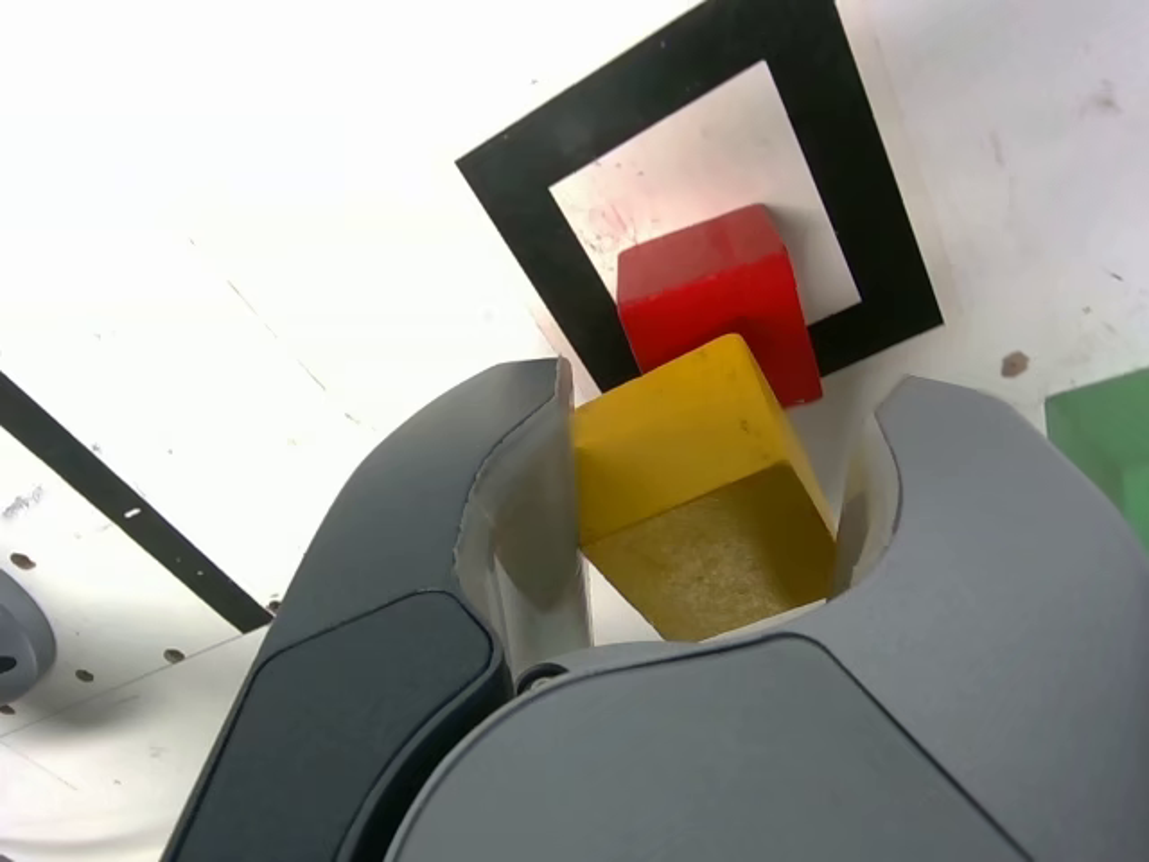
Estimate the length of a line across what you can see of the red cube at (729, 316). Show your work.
Actual span: about 3.9 cm
Endpoints: (631, 342), (797, 299)
Apparent span = sqrt((797 - 631)^2 + (342 - 299)^2) = 171 px
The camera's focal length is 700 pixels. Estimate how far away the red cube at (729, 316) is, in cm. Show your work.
Distance from the camera = focal length * actual span / apparent span = 700 * 3.9 / 171 = 16.0 cm
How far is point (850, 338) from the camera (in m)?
0.204
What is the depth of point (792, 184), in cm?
18.2
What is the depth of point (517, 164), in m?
0.185
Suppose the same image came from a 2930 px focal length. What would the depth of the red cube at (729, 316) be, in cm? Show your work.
Distance from the camera = focal length * actual span / apparent span = 2930 * 3.9 / 171 = 66.8 cm
